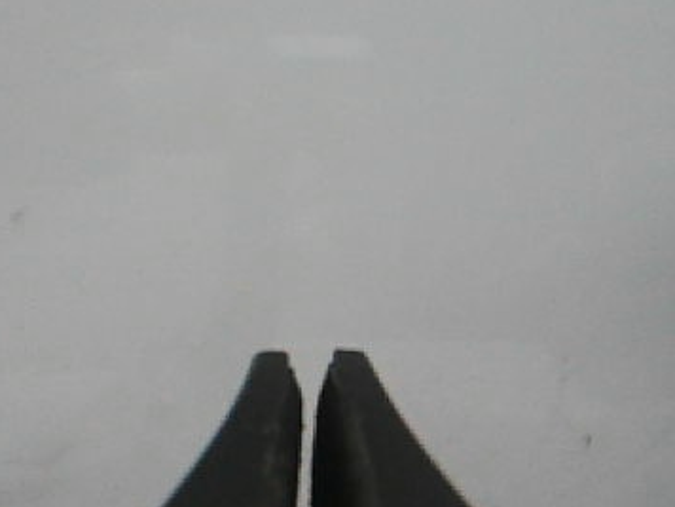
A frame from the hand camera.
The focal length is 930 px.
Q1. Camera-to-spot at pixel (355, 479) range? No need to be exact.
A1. The depth is 87 millimetres.

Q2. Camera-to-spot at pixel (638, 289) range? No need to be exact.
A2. The depth is 251 millimetres.

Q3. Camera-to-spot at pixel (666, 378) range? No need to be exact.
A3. The depth is 254 millimetres.

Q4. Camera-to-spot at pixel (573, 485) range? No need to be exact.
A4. The depth is 245 millimetres.

